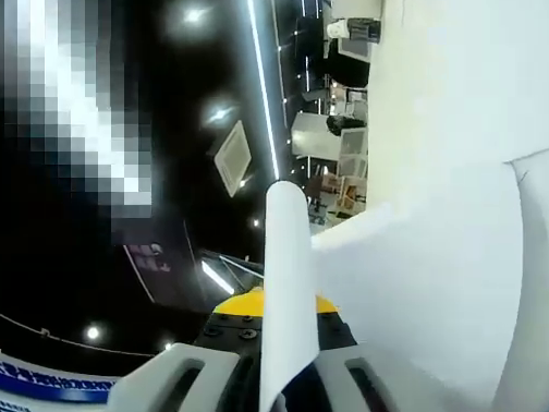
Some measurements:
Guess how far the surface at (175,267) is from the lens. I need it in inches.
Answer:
31.5in
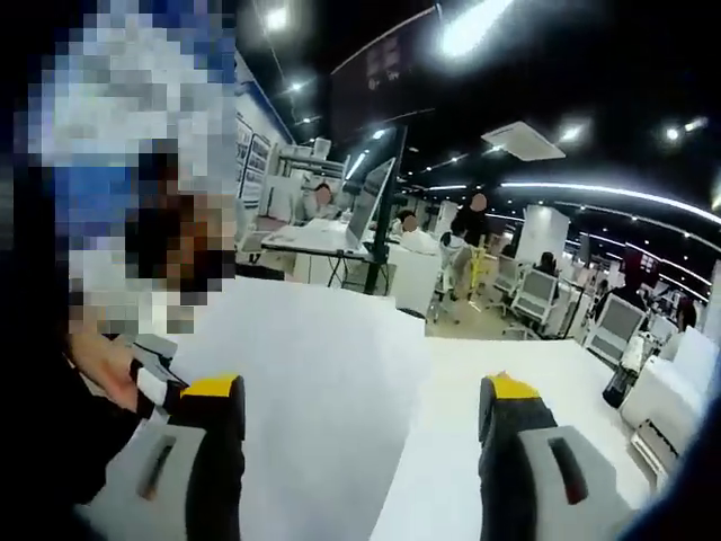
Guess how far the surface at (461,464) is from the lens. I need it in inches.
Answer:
7.8in
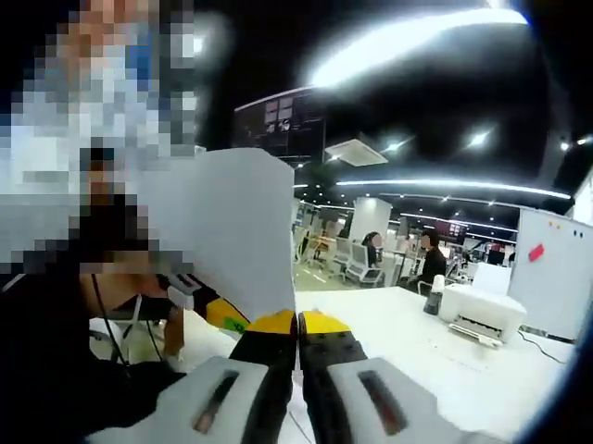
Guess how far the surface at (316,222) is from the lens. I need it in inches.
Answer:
205.3in
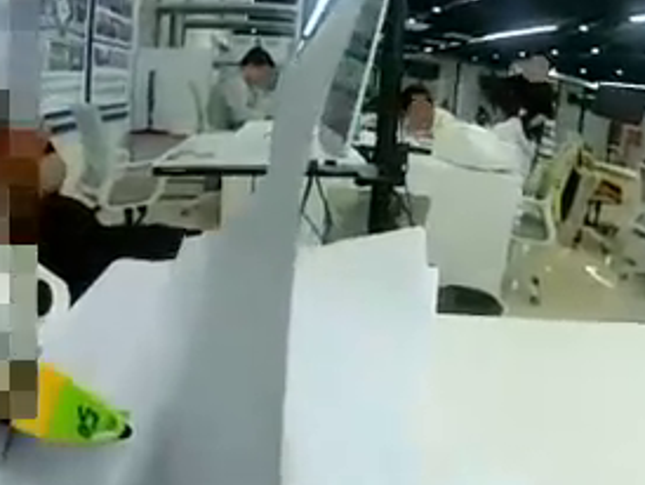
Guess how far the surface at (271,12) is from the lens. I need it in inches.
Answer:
173.0in
